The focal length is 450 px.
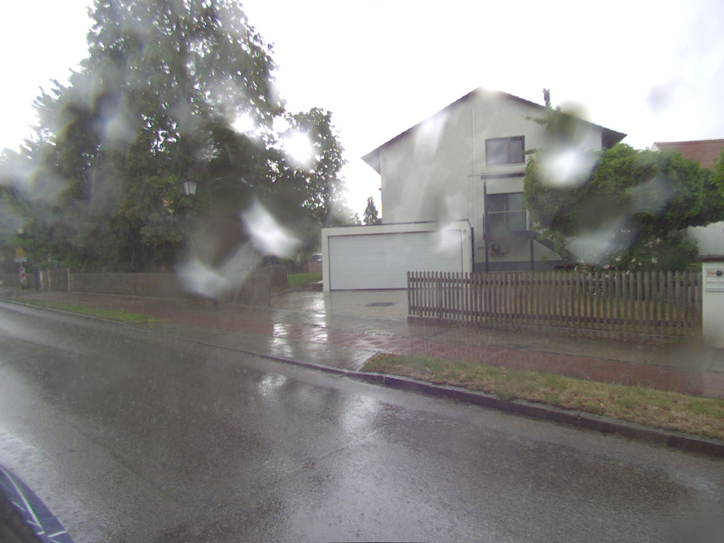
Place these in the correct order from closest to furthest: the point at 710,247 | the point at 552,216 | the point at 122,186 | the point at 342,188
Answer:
the point at 552,216 < the point at 122,186 < the point at 342,188 < the point at 710,247

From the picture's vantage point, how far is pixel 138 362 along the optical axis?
76.6ft

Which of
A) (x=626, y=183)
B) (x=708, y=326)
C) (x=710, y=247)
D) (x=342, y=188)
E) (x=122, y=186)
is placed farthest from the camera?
(x=710, y=247)

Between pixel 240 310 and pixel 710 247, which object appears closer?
pixel 240 310

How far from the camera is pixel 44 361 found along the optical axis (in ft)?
25.6

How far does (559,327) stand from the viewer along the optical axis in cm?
807

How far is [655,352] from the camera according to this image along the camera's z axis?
7.01 metres

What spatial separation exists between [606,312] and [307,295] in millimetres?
12688

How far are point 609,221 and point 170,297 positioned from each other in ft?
51.8

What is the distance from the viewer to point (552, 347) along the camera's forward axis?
8.06 meters

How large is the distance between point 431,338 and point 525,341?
2.18 metres

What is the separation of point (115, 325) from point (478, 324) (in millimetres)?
9767

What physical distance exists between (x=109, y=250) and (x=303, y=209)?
10475 millimetres

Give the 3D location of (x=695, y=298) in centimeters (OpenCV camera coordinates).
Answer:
(510, 40, 671)

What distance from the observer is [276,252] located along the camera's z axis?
43.3 m

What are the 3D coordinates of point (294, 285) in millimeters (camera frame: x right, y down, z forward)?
(-3026, 625, 20448)

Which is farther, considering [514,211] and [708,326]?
[514,211]

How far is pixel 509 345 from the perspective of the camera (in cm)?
830

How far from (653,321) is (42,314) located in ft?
62.3

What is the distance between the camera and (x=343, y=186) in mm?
24172

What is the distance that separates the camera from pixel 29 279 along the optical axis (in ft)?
108

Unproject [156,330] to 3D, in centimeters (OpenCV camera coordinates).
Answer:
(-513, 142, 1151)

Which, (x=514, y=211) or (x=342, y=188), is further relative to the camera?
(x=342, y=188)
